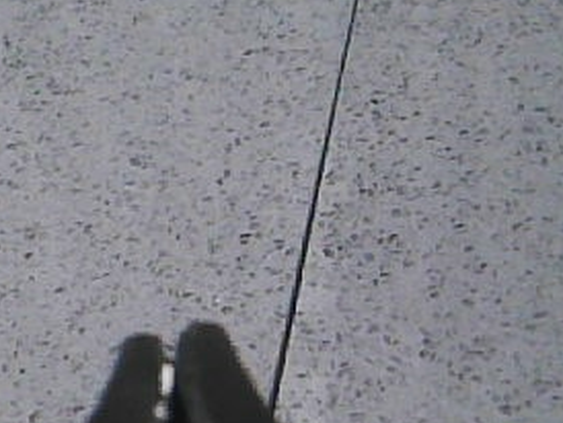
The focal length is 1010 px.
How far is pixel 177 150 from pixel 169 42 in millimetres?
52

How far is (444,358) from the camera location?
10.52 inches

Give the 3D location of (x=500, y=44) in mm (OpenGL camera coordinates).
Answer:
(71, 55, -339)

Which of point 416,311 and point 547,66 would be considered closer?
point 416,311

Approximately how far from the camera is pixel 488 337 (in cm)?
27.0

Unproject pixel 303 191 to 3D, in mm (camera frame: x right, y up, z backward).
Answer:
(6, 6, -303)

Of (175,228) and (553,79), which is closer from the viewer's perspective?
(175,228)

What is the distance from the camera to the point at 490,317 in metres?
0.274

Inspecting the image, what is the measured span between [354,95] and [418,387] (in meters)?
0.104

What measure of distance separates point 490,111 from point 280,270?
0.284ft

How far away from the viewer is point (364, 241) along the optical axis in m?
0.291

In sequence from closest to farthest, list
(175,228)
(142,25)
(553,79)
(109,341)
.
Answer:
(109,341) < (175,228) < (553,79) < (142,25)

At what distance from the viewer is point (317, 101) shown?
1.070 feet

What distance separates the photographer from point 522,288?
0.916 feet

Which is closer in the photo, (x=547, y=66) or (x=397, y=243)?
(x=397, y=243)

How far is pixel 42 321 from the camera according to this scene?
27.8 cm

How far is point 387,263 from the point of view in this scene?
0.937 feet

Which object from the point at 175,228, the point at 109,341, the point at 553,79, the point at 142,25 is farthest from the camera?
the point at 142,25

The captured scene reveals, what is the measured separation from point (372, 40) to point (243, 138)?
61 millimetres

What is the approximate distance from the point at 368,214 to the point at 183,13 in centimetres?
11.1

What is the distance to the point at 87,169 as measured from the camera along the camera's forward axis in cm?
31.2

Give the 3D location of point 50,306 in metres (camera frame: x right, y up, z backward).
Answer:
(-0.064, -0.027, -0.281)
